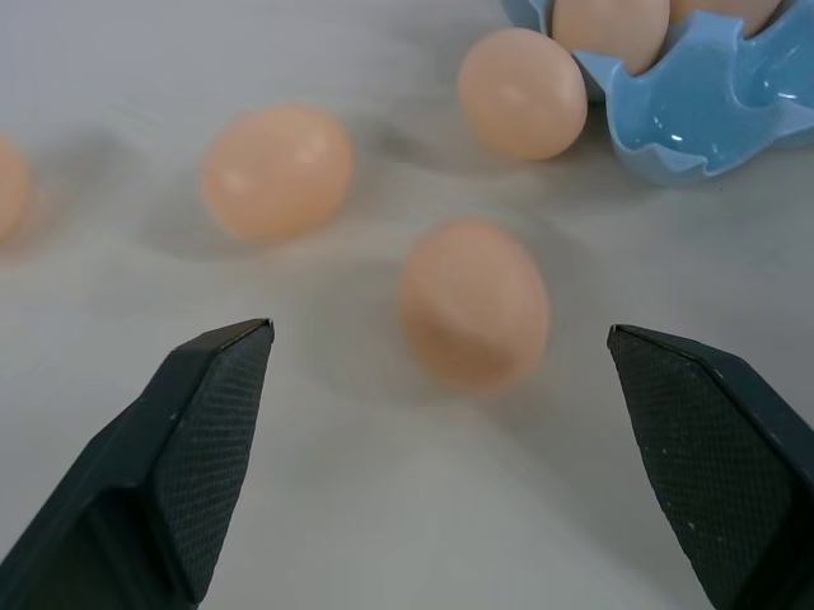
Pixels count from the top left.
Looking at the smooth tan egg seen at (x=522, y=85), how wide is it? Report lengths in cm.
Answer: About 3.8 cm
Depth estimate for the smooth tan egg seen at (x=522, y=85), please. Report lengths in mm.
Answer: About 157 mm
